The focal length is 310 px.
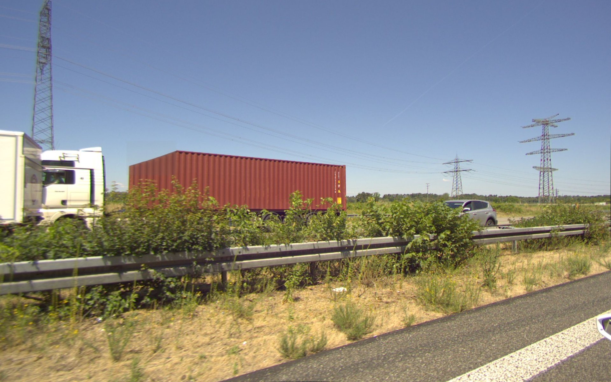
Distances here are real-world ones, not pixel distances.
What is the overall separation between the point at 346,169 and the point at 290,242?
16.1 m

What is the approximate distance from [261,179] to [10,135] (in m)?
10.3

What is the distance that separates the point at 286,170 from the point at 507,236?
12249 millimetres

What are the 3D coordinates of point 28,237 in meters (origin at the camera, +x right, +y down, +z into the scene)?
(-3.27, 0.49, 3.67)

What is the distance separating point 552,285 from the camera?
541 centimetres

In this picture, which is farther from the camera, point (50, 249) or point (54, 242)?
point (54, 242)

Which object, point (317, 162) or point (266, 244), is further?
point (317, 162)

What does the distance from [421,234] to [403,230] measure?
47 centimetres

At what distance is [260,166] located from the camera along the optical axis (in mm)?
17414

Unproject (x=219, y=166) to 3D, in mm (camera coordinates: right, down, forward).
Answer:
(-4579, -1310, 16201)

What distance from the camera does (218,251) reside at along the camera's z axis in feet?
13.7

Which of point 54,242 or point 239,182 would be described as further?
point 239,182

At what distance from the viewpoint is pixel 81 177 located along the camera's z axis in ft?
31.8

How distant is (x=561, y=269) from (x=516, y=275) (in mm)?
1393

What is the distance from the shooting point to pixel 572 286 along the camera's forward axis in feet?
17.2

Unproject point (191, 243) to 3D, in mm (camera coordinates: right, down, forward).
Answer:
(-1477, 610, 3968)

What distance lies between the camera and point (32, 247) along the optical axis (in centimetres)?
340

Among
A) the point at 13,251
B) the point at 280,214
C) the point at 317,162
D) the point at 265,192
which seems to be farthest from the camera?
the point at 317,162

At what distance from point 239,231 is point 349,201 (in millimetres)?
16282

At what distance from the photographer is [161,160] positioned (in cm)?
1655

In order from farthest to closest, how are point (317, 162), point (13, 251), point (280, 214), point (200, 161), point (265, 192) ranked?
point (317, 162), point (265, 192), point (200, 161), point (280, 214), point (13, 251)

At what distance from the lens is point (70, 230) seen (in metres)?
3.77

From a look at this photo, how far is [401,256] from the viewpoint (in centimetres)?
618
